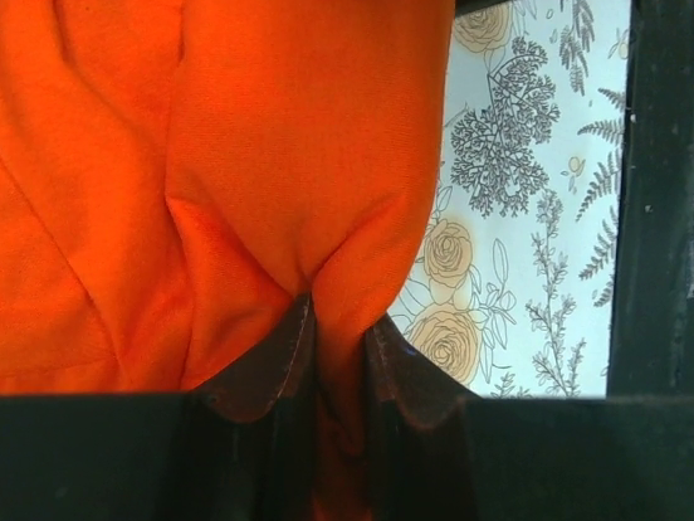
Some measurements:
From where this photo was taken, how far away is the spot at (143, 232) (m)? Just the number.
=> 0.133
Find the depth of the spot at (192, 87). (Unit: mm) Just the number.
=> 124
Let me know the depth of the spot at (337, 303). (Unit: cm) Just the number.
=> 11.8
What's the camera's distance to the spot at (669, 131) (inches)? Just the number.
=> 11.0
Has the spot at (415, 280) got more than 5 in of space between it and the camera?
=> Yes.
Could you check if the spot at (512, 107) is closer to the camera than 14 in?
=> Yes.
